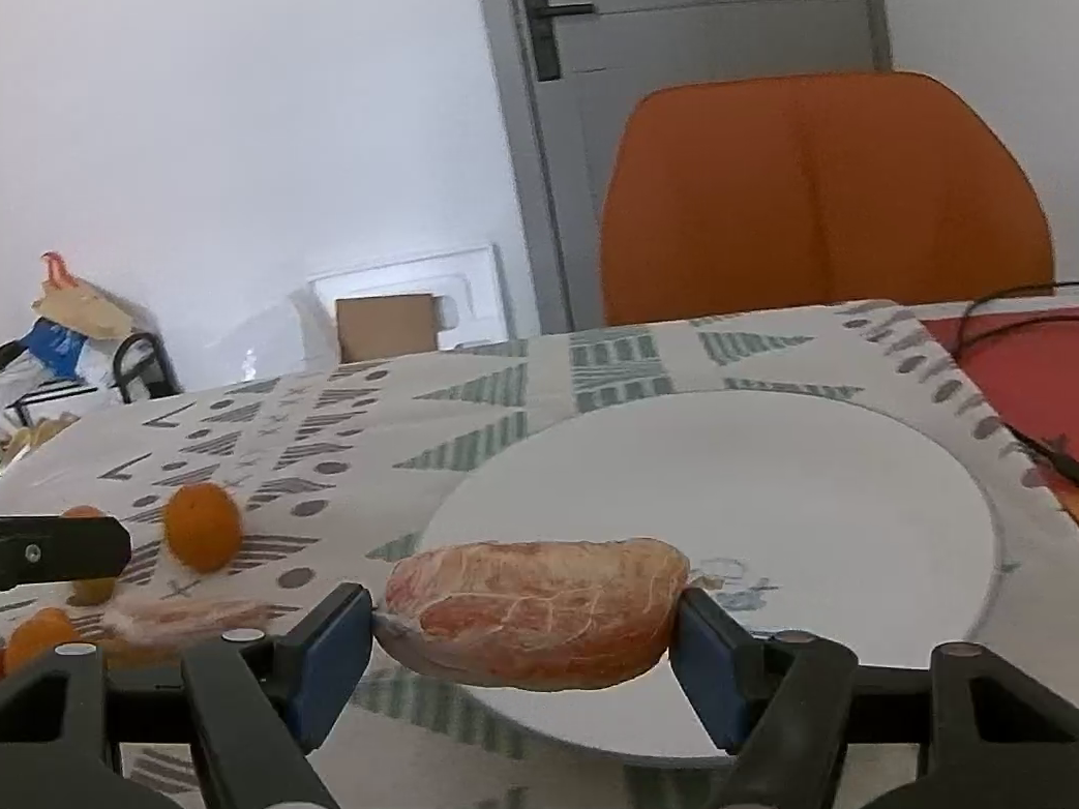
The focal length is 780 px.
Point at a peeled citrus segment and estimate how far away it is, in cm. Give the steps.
Location: (534, 612)
Edge pixels: (388, 621), (675, 612)
Size in the image = √((675 - 388)² + (621 - 612)²) = 287 px
Physical size ≈ 4.8 cm
Depth = focal length × physical size / size in the image = 780 × 4.8 / 287 = 13.0 cm
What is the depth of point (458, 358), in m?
0.556
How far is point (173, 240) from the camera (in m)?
1.807
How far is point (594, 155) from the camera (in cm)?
164.0
